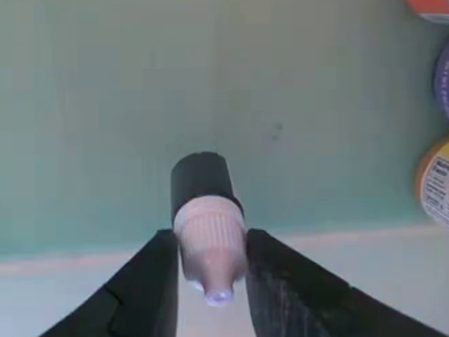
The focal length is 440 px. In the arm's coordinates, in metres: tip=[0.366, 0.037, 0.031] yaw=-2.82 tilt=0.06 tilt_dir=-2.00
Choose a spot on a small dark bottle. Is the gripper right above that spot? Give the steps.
Small dark bottle: pixel (203, 214)
Where the gripper would land: (205, 255)
Gap right in the picture: about -0.001 m
Gap up in the picture: about 0.012 m
Picture right, in the arm's axes = (cos(yaw), sin(yaw)) = (cos(-2.82), sin(-2.82)) = (-0.949, -0.316)
Picture up, in the arm's axes = (-sin(yaw), cos(yaw)) = (0.316, -0.949)
Move = gap right * picture right + gap up * picture up = -0.001 * (-0.949, -0.316) + 0.012 * (0.316, -0.949) = (0.005, -0.011) m
Goal = tip + move = (0.366, 0.037) + (0.005, -0.011) = (0.371, 0.026) m
Length of the move = sqrt(0.005^2 + (-0.011)^2) = 0.012 m
Lined up (within 0.02 m)? 0.012 < 0.02, so yes
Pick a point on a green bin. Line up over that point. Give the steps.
Green bin: pixel (2, 99)
Where the gripper would land: (205, 255)
Gap right in the picture: about -0.058 m
Gap up in the picture: about 0.034 m
Picture right, in the arm's axes = (cos(yaw), sin(yaw)) = (cos(-2.82), sin(-2.82)) = (-0.949, -0.316)
Picture up, in the arm's axes = (-sin(yaw), cos(yaw)) = (0.316, -0.949)
Move = gap right * picture right + gap up * picture up = -0.058 * (-0.949, -0.316) + 0.034 * (0.316, -0.949) = (0.066, -0.014) m
Goal = tip + move = (0.366, 0.037) + (0.066, -0.014) = (0.432, 0.023) m
Length of the move = sqrt(0.066^2 + (-0.014)^2) = 0.067 m
Lined up before moving (within 0.02 m)? 0.067 >= 0.02, so no
